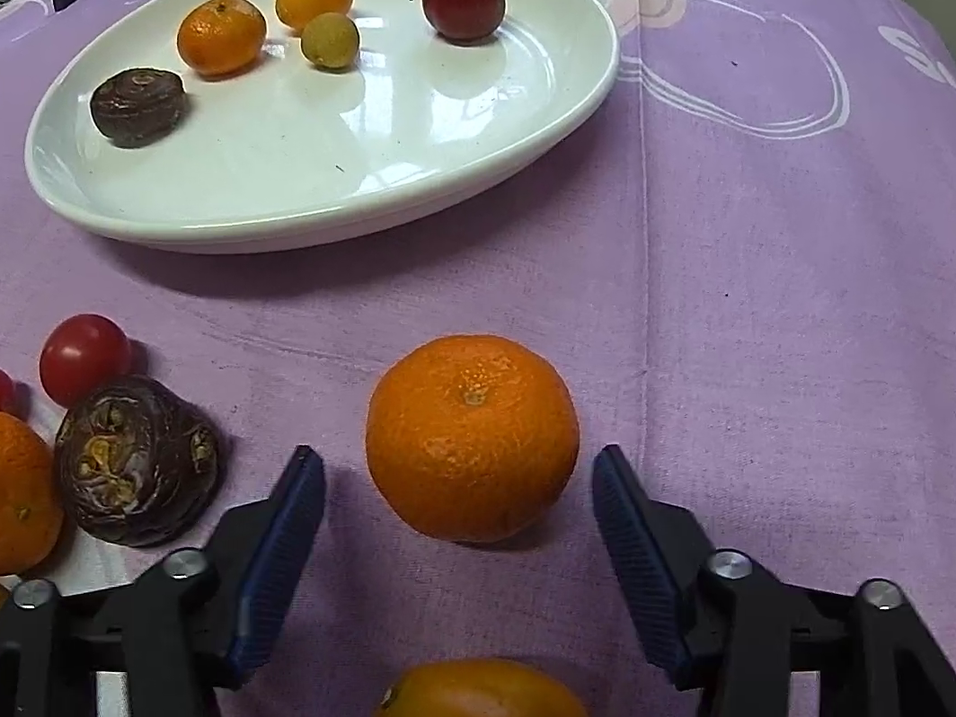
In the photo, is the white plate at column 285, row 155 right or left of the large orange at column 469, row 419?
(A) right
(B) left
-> B
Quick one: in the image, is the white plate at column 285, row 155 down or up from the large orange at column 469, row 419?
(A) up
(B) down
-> A
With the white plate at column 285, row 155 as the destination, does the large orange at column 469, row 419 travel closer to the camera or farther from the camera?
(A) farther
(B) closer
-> A
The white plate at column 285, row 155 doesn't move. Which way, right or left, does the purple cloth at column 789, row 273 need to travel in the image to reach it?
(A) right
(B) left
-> B
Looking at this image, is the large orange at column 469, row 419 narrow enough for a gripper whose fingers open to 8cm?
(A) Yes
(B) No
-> A
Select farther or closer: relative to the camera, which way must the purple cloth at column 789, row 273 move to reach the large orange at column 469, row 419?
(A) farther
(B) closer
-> B
